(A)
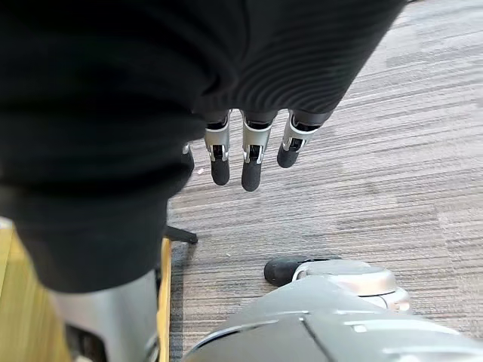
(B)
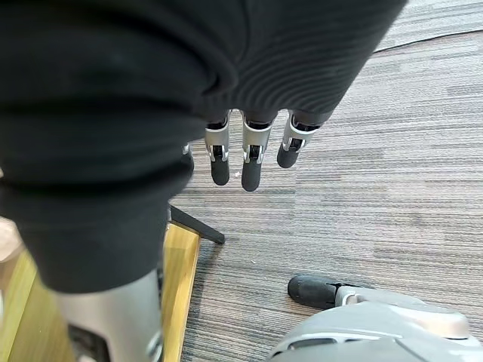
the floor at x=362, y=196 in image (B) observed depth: 0.526 m
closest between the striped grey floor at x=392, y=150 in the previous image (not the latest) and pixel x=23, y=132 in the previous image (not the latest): pixel x=23, y=132 in the previous image (not the latest)
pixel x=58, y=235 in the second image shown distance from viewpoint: 0.048 m
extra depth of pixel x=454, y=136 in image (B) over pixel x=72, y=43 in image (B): 0.475 m
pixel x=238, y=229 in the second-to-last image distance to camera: 0.571 m
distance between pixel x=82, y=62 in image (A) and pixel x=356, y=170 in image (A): 0.583 m
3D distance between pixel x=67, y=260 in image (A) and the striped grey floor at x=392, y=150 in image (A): 0.623 m
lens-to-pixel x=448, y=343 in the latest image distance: 0.108 m
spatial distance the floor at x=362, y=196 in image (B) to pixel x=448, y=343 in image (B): 0.463 m
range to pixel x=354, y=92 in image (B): 0.626 m
